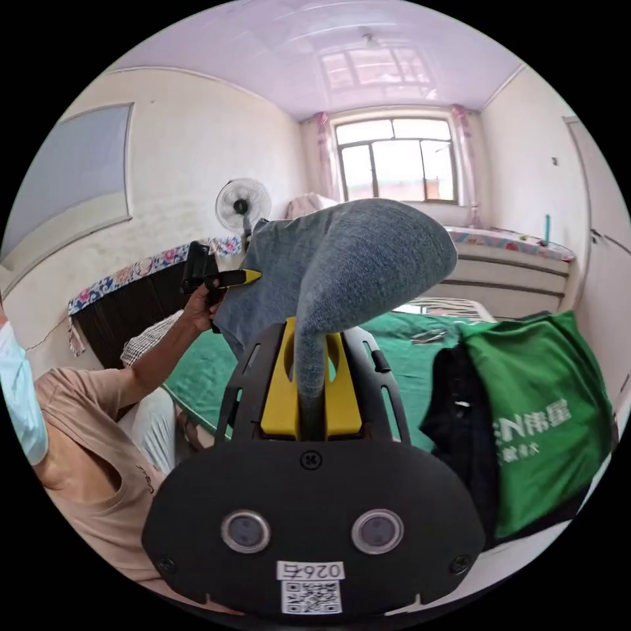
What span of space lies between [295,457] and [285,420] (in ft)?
0.058

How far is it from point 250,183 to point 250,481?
1.932 metres

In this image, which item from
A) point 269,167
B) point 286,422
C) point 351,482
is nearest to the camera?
point 351,482

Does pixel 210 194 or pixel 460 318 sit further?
pixel 210 194

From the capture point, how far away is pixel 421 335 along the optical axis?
0.743 metres

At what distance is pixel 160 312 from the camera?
1.271m

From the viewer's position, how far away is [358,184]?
125.52 inches

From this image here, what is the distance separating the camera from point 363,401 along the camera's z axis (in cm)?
6.9

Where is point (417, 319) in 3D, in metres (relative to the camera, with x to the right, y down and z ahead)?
(0.493, -0.003, 0.835)

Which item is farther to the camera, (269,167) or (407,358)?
(269,167)

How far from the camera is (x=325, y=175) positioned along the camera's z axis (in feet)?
10.149

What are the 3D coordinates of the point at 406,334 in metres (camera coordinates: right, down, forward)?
(0.402, 0.062, 0.775)

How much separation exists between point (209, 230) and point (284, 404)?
2294mm

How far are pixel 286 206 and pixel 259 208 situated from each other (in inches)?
66.61

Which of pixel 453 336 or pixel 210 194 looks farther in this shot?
pixel 210 194

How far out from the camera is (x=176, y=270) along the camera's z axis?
1361mm

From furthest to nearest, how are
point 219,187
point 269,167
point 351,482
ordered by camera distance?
point 269,167
point 219,187
point 351,482

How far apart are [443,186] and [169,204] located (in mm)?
4387

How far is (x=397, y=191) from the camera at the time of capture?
2973 millimetres

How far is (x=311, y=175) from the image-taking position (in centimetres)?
319.9

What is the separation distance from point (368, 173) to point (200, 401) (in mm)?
4357

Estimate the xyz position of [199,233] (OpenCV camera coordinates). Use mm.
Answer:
(-1268, -932, 1628)

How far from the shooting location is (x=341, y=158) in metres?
2.996
